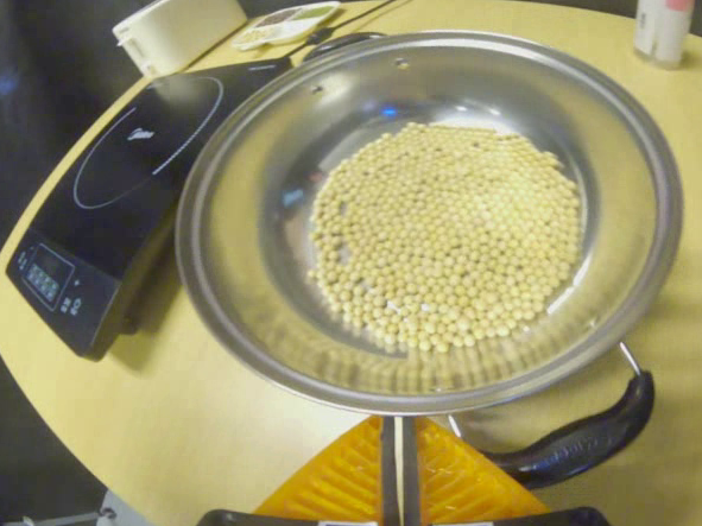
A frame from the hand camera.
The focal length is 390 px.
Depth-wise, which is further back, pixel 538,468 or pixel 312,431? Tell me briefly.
Pixel 312,431, by depth.

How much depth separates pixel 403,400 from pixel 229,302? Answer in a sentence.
My estimate is 0.052 m.

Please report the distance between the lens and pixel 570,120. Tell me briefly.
Roughly 0.193 m.

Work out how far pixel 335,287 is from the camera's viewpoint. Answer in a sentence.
I'd estimate 0.219 m.

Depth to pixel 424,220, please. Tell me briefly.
0.226 m from the camera.

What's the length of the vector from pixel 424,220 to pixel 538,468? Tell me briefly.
Roughly 0.167 m.

